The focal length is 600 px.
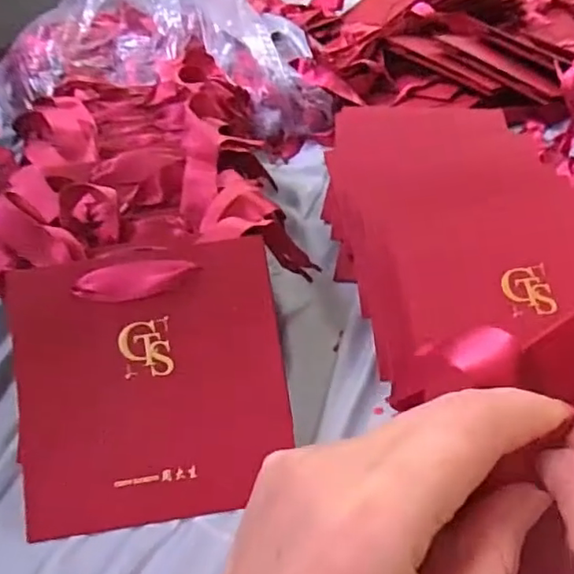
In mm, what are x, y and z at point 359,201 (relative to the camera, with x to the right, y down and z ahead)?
(49, -58, 408)

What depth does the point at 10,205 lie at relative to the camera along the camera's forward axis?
322 millimetres

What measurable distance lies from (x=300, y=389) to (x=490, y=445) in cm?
22.4

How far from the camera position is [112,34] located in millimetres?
685

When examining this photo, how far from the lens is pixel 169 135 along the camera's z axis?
48.8 centimetres

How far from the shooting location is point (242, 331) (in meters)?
0.32

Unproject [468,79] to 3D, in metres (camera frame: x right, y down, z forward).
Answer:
(0.176, -0.201, 0.586)

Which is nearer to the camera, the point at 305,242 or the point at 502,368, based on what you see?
the point at 502,368

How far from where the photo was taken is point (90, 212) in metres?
0.40

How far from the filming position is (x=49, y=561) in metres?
0.29

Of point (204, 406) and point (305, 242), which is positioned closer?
point (204, 406)

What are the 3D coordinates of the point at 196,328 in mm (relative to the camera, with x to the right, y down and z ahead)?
(-48, 22, 321)

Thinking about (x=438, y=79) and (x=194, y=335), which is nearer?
(x=194, y=335)

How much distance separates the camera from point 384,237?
0.37 metres

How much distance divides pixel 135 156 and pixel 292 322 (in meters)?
0.18

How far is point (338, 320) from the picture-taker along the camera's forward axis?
41.6 centimetres

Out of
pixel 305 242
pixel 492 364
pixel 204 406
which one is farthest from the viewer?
pixel 305 242

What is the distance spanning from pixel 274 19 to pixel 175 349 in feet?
1.72

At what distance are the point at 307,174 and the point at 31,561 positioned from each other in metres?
0.38

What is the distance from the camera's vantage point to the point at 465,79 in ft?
1.93

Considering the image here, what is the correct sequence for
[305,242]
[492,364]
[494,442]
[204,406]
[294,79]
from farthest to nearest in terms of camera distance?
[294,79] → [305,242] → [204,406] → [492,364] → [494,442]

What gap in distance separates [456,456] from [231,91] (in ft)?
1.48
